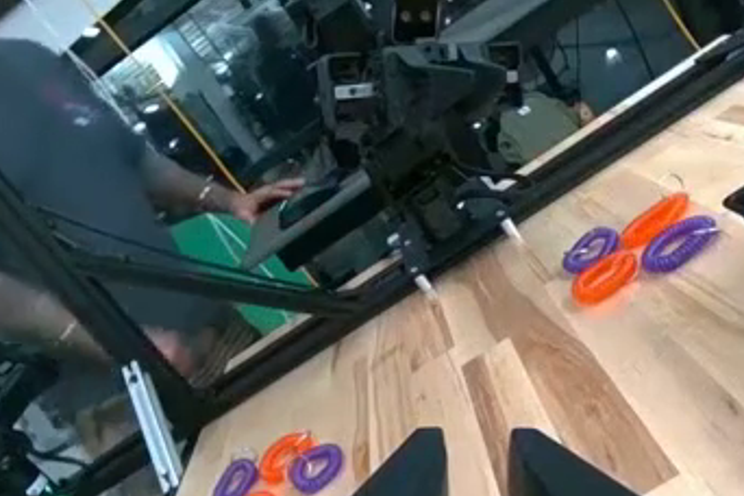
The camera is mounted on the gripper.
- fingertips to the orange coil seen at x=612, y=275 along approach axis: 16.1 inches
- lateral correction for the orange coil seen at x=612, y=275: right
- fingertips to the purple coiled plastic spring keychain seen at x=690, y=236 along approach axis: 15.7 inches
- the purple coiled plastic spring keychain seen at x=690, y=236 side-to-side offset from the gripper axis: 7.1 inches right
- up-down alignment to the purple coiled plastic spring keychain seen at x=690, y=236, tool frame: 2.1 inches down
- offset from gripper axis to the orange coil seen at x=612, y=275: 5.1 inches right; 3.3 inches down
